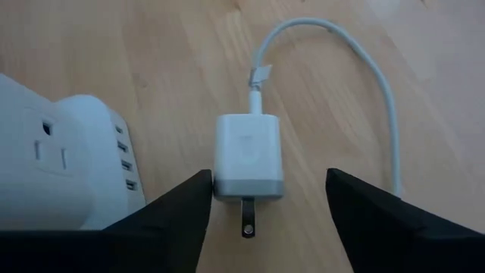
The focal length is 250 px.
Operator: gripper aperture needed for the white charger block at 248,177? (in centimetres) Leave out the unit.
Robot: 3.1
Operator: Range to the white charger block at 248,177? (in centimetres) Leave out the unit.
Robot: 11.1
